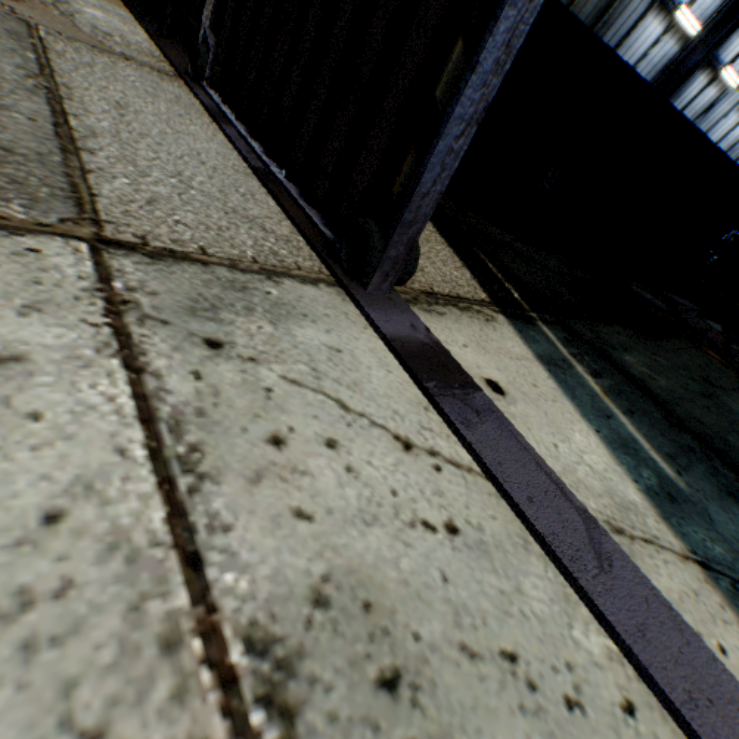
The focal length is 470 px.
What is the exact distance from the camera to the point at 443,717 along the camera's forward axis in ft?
4.32

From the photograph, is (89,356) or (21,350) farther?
(89,356)

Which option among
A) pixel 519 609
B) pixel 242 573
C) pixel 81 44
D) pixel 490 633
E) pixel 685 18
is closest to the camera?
pixel 242 573

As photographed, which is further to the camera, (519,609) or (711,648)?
(711,648)

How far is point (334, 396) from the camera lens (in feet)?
7.56

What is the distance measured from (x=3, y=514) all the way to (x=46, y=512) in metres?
0.10

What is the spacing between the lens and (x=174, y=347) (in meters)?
2.08

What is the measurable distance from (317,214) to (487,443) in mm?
2463

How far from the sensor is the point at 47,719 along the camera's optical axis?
3.16 feet

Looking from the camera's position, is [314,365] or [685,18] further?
[685,18]

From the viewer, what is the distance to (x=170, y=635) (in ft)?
3.89

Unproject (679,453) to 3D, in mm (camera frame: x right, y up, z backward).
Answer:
(2427, -669, -3679)

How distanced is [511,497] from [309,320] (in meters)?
1.47

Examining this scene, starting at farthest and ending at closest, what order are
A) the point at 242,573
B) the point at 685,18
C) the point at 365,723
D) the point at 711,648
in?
the point at 685,18
the point at 711,648
the point at 242,573
the point at 365,723

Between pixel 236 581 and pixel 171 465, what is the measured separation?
471 mm

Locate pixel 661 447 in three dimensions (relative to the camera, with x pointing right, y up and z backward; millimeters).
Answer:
(2247, -612, -3615)

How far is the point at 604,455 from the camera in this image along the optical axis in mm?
3087

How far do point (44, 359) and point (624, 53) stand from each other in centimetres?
2057

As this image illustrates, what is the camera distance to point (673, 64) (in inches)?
697

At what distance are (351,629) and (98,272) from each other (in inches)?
77.0

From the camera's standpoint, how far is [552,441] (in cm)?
292

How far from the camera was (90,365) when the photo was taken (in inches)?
70.5

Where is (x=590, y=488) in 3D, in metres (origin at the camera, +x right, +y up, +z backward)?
(1.27, -0.69, -2.68)
